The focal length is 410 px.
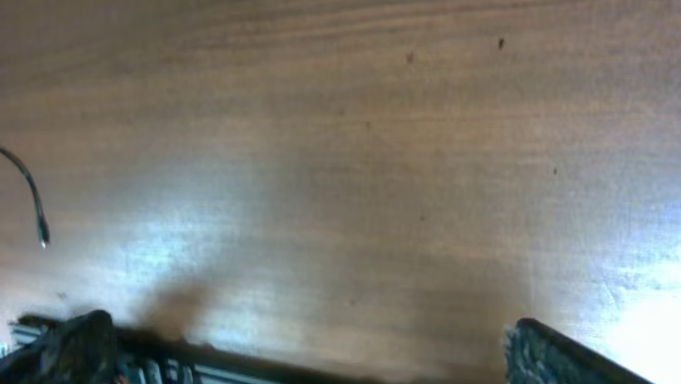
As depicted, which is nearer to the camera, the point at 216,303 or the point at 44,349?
the point at 44,349

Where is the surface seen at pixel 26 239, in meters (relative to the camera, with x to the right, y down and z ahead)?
(-0.428, 0.064, 0.527)

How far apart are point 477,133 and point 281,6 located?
7.29 inches

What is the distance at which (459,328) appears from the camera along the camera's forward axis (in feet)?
1.133

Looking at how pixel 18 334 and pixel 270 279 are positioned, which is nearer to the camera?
pixel 270 279

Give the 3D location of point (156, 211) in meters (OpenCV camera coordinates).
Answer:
(-0.201, 0.021, 0.431)

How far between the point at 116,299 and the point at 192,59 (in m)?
0.318

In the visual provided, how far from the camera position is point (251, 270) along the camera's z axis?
0.406 metres

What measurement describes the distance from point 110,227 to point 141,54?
0.207 m

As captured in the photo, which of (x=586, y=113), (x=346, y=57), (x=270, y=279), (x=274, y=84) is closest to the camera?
(x=586, y=113)

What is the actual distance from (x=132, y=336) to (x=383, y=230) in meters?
0.366

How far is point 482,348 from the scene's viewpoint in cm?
34.3

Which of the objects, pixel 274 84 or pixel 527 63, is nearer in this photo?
pixel 527 63

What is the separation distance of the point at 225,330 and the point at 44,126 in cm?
32.5

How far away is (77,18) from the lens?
15.94 inches

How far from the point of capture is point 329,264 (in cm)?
37.3

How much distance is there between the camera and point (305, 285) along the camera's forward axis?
0.387 m

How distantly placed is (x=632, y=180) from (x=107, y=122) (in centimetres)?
47.4

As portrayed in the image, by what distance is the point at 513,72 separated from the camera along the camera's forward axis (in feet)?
0.933

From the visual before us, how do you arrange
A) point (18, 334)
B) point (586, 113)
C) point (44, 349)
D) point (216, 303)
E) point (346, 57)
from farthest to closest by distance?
point (18, 334) > point (216, 303) > point (346, 57) > point (586, 113) > point (44, 349)

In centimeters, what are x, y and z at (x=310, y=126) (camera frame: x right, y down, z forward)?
(-2.6, -5.6, 34.6)

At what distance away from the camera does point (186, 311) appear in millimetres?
453

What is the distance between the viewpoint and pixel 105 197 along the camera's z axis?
454mm
